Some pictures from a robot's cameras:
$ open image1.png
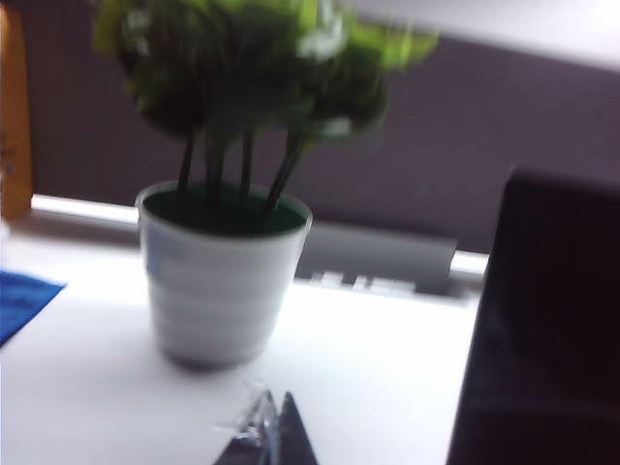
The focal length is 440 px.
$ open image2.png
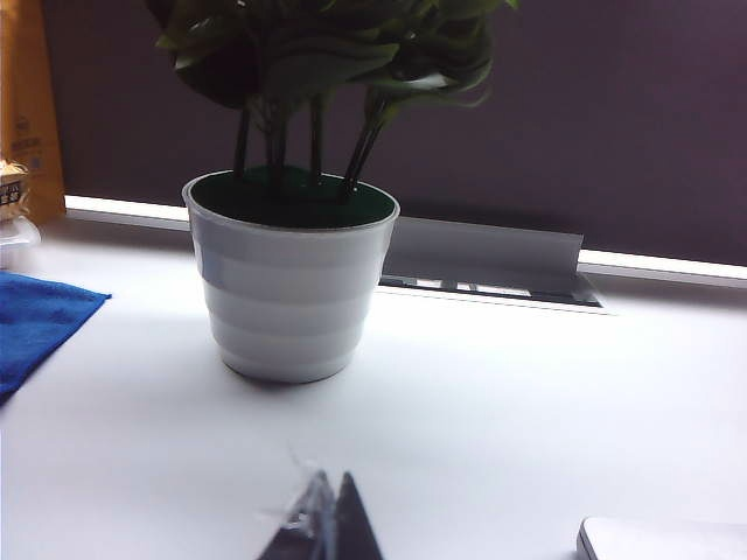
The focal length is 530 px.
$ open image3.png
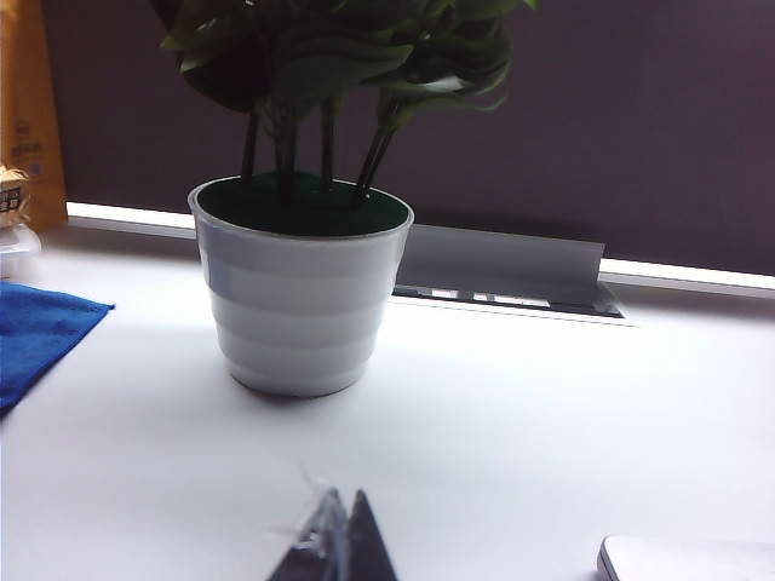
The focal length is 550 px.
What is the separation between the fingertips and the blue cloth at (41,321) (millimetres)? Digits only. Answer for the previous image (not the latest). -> 449
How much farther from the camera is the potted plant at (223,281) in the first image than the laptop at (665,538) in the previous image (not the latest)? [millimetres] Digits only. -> 77
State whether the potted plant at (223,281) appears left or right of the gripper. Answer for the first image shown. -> left
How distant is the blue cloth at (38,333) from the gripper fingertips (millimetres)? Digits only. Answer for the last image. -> 449
